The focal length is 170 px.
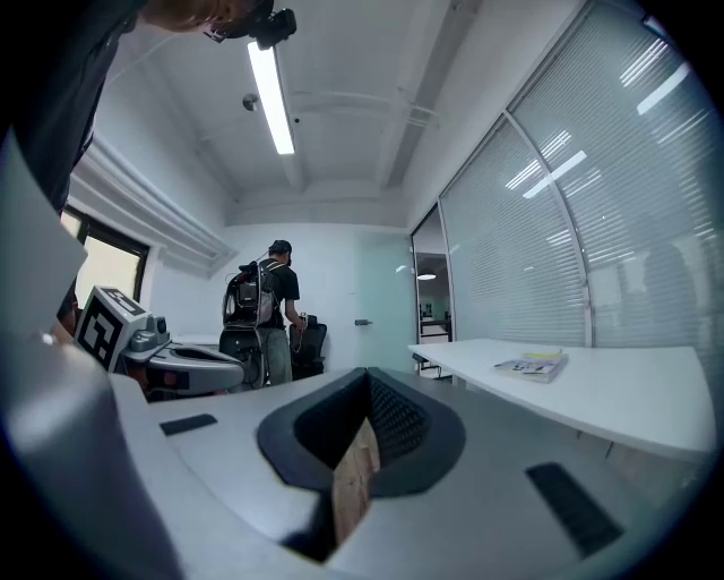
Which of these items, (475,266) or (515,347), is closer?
(515,347)

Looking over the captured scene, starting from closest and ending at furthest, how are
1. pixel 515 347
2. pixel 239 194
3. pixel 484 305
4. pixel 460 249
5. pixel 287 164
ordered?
pixel 515 347, pixel 484 305, pixel 460 249, pixel 287 164, pixel 239 194

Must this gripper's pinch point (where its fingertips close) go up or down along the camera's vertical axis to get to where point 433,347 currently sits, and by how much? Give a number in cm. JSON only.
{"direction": "down", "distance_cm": 30.9}

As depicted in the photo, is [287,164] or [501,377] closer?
[501,377]

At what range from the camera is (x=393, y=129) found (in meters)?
1.618

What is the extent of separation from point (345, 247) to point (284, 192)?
1508 mm

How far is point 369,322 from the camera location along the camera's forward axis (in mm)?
2138

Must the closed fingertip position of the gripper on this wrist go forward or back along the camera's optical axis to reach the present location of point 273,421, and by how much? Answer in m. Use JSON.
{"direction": "back", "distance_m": 0.064}

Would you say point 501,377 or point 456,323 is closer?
point 501,377

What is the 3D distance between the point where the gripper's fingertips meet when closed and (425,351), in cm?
82.9

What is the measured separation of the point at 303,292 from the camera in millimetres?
2155

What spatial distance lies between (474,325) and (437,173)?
159.9 cm

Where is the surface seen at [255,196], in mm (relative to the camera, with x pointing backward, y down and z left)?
(-2433, -1521, 1905)

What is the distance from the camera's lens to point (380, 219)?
253.5 cm

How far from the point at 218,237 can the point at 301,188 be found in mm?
1474

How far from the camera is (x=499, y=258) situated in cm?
94.0

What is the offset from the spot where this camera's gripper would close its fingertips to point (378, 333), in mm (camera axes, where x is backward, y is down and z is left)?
(-2045, 577, -169)

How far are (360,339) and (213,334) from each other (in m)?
2.148

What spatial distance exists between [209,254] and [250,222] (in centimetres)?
83.4

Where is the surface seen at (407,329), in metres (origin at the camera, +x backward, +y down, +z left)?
(-2.215, 0.593, -0.564)

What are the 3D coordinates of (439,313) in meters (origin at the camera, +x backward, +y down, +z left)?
(-2.655, 0.465, -1.211)

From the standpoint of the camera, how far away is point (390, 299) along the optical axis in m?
2.258

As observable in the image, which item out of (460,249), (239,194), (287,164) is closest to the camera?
(460,249)

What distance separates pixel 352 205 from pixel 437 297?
6.672 feet

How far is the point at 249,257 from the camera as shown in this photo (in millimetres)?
2193

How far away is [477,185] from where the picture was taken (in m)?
1.071

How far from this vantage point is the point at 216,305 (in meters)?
2.010
